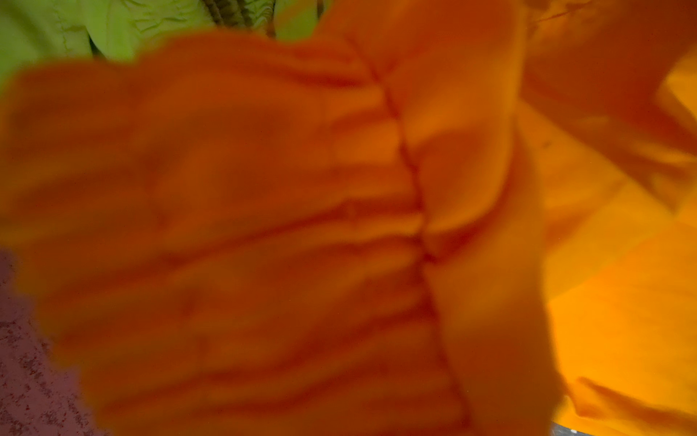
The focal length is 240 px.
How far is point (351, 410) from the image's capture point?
0.219ft

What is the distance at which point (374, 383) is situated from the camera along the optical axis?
0.09m

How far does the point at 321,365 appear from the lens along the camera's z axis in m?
0.09

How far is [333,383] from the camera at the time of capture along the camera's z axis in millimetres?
73

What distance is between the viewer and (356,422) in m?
0.06

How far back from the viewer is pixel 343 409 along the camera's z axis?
6.9 cm
